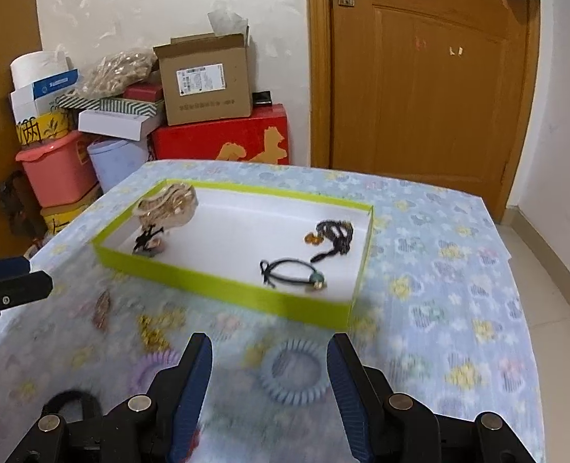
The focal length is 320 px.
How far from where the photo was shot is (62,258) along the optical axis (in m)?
0.331

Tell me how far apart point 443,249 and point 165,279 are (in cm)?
29.4

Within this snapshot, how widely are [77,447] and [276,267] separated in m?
0.254

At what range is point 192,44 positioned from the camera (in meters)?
0.707

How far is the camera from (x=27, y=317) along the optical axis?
24.8cm

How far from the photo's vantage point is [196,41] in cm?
69.9

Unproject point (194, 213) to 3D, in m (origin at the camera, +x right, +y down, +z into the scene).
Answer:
(-0.115, -0.024, 0.390)

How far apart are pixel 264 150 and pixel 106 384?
80.2cm

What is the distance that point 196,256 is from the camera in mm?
321

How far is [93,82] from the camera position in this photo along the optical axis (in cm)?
66.7

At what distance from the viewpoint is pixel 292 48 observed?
2.886 ft

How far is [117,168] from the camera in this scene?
794 millimetres

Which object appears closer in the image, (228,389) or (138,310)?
(228,389)

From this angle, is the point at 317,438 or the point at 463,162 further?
the point at 463,162

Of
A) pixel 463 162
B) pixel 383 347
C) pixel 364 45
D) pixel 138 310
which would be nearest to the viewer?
pixel 383 347

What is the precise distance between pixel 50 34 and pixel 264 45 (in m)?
0.791

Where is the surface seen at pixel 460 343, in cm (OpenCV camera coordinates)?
(14.8, 8.9, 22.4)

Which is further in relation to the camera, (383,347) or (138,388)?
(383,347)

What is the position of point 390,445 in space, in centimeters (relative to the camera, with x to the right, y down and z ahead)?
(2.7, 5.1, 6.1)

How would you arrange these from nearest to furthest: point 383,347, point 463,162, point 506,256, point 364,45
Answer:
point 383,347, point 506,256, point 364,45, point 463,162

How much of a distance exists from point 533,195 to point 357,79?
0.926 metres

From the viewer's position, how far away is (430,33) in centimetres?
80.5

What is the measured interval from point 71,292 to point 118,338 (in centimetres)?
10.2
